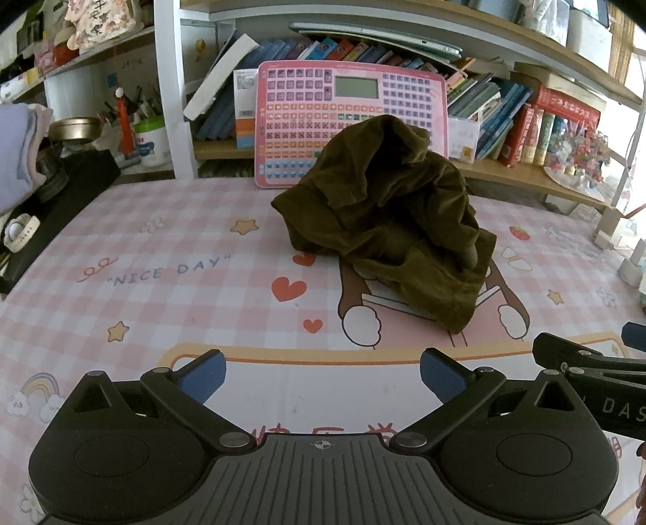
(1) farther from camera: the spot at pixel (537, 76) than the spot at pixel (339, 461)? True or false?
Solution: true
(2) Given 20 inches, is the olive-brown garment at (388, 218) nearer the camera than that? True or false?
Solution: true
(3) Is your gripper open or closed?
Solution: It's open.
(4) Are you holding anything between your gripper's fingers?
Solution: No, nothing.
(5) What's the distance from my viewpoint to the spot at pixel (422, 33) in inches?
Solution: 17.5
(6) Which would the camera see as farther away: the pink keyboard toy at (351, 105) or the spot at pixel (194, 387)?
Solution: pink keyboard toy at (351, 105)
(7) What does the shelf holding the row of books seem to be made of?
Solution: Wood
